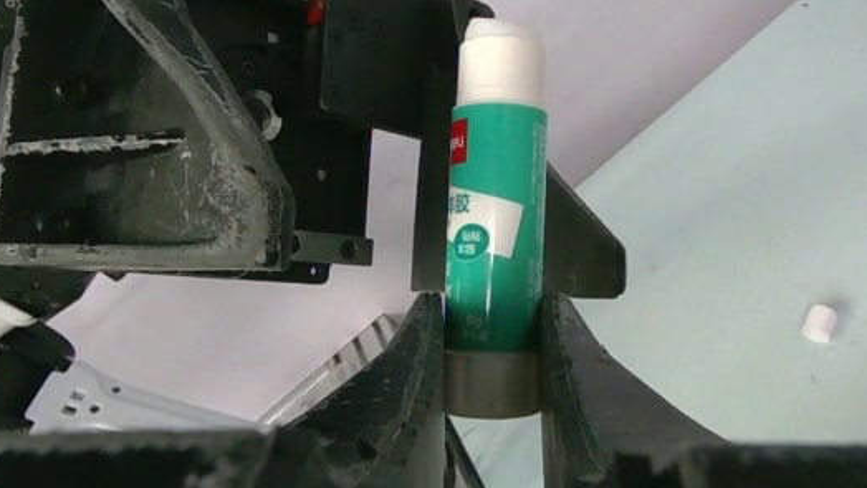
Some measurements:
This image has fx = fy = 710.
Work out how far the gripper fingertips are from the green glue stick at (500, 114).

4.1 cm.

Would the gripper still be short of the white cap at (500, 53) after advancing 1.7 cm in the direction it points? Write 1 for yes and 0 for no.

1

